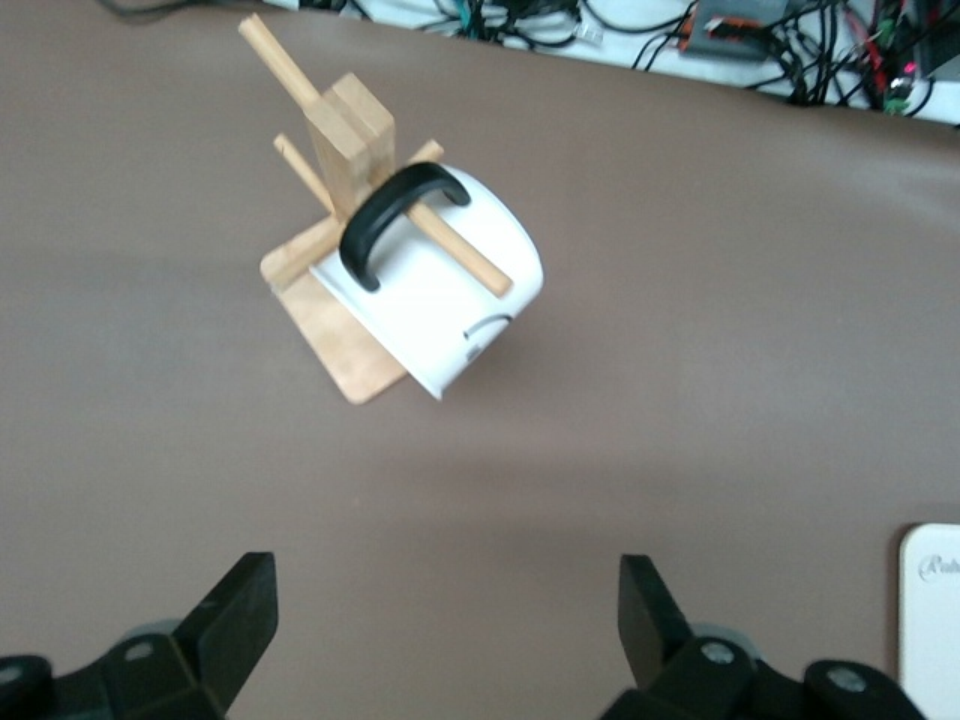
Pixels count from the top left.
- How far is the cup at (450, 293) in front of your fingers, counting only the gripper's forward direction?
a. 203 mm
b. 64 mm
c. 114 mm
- c. 114 mm
